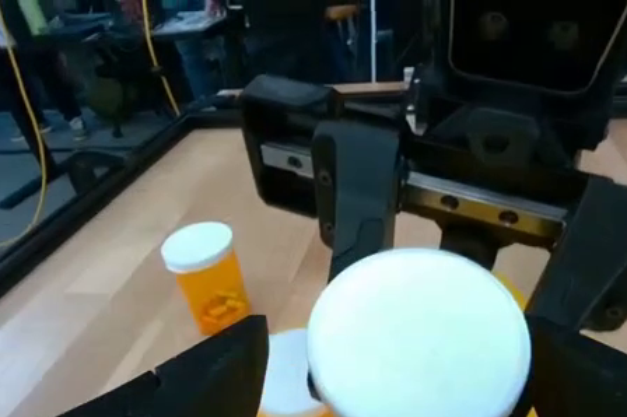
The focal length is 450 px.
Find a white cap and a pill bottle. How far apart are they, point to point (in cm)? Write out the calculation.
White cap: at (421, 351), depth ≈ 8.4 cm
Pill bottle: at (198, 249), depth ≈ 27.3 cm
Difference across the image ≈ 10.2 cm
Depth difference = 27.3 - 8.4 = 18.9 cm
Distance = √(difference across the image² + depth difference²) = √(10.2² + 18.9²) = 21.5 cm
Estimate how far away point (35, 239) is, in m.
0.399
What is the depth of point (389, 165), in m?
0.135
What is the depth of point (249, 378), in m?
0.095
